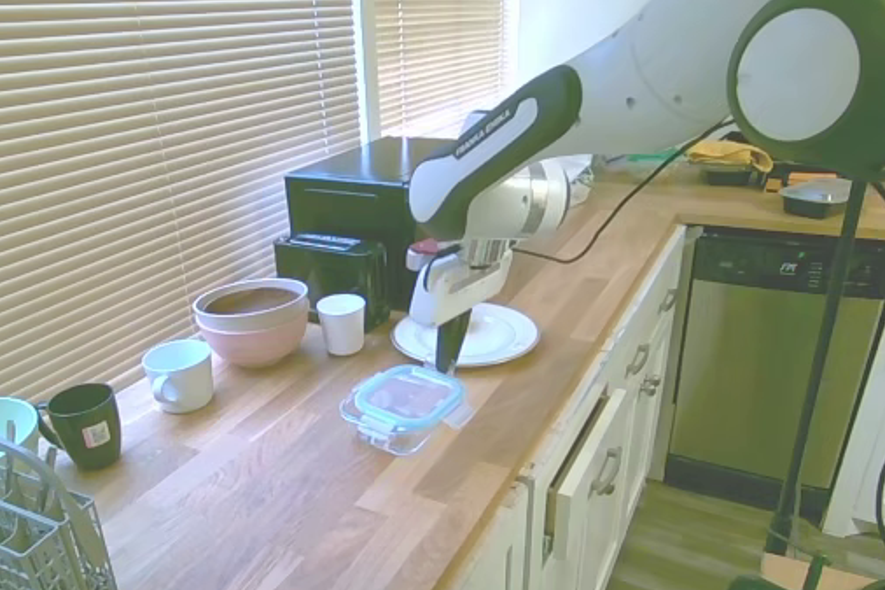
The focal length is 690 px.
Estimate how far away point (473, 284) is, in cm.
89.4
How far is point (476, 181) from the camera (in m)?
0.651
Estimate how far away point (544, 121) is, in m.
0.571
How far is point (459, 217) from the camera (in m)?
0.701
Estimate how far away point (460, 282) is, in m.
0.869
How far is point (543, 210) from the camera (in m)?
0.733
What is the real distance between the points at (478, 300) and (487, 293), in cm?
2.3
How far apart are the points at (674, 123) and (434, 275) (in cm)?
34.5
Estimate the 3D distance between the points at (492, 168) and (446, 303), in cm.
24.9
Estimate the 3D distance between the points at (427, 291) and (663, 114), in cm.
36.0
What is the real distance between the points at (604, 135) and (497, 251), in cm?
30.0
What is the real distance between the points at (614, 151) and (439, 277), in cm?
28.3
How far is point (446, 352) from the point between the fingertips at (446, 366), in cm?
3.1
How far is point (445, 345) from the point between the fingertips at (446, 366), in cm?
4.1
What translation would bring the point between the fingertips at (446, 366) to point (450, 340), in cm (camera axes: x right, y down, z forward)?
0.1, -3.6, -3.9
